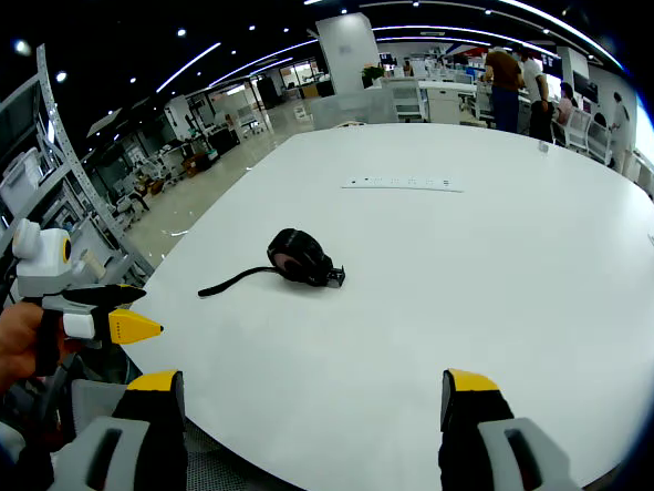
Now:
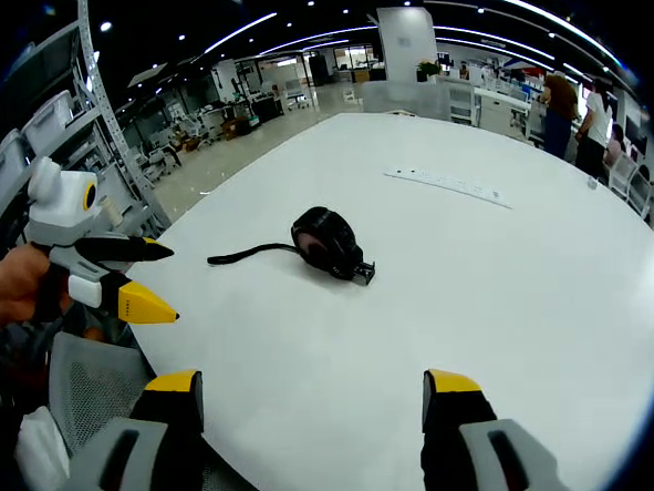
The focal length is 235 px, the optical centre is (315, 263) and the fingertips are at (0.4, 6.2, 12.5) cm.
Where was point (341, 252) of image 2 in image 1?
[313, 263]
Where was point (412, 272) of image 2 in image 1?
[378, 269]
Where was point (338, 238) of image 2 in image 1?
[307, 252]
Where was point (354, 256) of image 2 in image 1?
[325, 264]
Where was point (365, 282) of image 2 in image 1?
[338, 284]
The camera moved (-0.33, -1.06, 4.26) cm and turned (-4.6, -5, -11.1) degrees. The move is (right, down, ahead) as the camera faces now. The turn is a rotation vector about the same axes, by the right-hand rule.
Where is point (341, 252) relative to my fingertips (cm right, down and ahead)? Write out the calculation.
Same point in image 1: (313, 263)
Lens distortion: small
Corrected for the turn = (313, 263) rotated by (4.6, 5, 11.1) degrees = (335, 246)
Shift in x = 335 − 341 = -6 px, too small to triangulate
Estimated depth ≈ 27.9 cm
Right of the camera = (x − centre x) × depth / focal length = (341 − 315) × 27.9 / 235 = 3.1 cm
Down from the camera = (y − centre y) × depth / focal length = (252 − 263) × 27.9 / 235 = -1.3 cm
From the fingertips = (right, down, depth) − fingertips = (3.1, -1.3, 27.9) − (0.4, 6.2, 12.5) = (2.7, -7.5, 15.4) cm
Is that point where the fingertips would close? no
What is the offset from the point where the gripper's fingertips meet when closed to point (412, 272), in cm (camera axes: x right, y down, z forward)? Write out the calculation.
Same point in image 1: (378, 269)
Lens distortion: too large to triangulate
Estimated depth ≈ 29.9 cm
Right of the camera ≈ 13.1 cm
Down from the camera ≈ 1.1 cm
From the fingertips = (right, down, depth) − fingertips = (13.1, 1.1, 29.9) − (0.4, 6.2, 12.5) = (12.7, -5.1, 17.4) cm
Is that point where the fingertips would close? no
